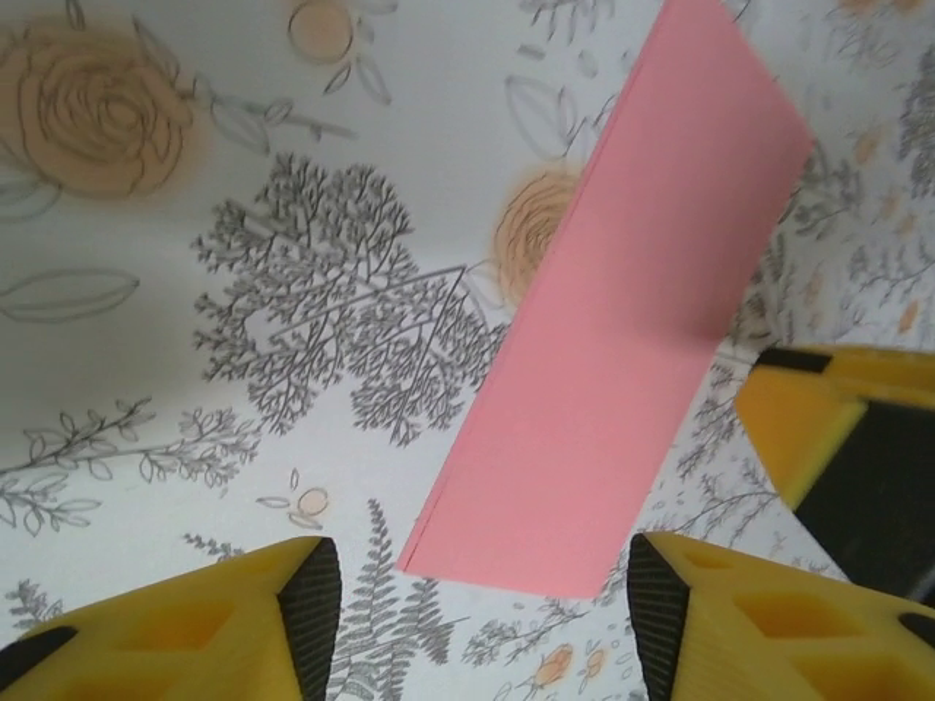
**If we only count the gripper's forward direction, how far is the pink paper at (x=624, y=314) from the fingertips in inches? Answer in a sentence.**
For the fingertips to be even with the pink paper, the arm must advance 4.0 inches.

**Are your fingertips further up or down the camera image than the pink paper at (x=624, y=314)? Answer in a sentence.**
The fingertips are further down in the camera image.

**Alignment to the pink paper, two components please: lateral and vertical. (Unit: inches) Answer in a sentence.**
The planar move that aligns the end effector with the pink paper is 1.8 inches right and 0.1 inches up.

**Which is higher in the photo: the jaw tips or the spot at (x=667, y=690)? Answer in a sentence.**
The jaw tips are higher in the photo.

